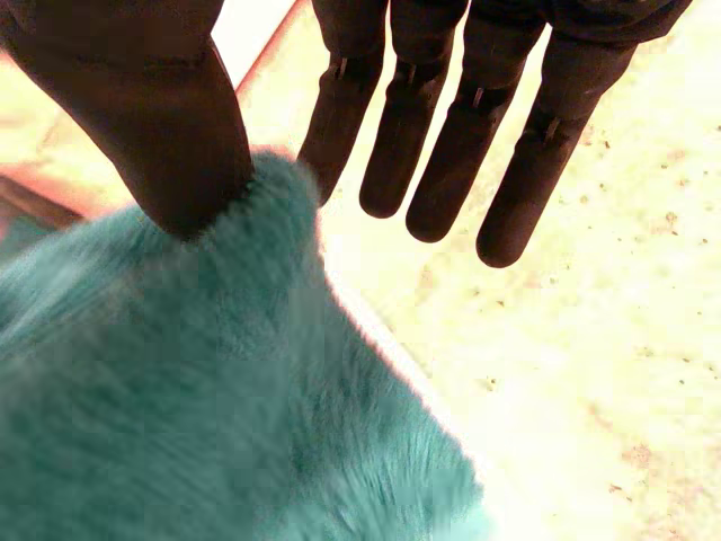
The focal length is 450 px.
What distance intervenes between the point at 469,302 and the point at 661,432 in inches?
11.61

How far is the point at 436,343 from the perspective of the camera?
71.3 centimetres

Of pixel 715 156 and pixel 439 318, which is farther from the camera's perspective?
pixel 439 318

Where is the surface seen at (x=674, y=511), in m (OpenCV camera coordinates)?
(0.396, 0.304, 0.548)

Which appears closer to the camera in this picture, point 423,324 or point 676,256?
point 676,256

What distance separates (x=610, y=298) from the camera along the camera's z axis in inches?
23.49

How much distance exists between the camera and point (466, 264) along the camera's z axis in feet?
2.286

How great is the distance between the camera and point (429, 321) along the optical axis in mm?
721

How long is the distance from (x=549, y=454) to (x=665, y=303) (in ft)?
0.844

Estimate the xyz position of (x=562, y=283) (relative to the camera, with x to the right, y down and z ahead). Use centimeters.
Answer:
(29.2, 2.4, 62.7)

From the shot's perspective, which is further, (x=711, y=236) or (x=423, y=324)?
(x=423, y=324)

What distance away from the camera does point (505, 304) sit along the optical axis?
66.4 centimetres

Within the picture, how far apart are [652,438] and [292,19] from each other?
95.4 cm

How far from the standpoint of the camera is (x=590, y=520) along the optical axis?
59.1 cm

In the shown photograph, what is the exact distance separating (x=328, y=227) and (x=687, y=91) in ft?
1.862

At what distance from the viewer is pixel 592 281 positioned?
1.996 ft

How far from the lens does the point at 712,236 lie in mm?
546
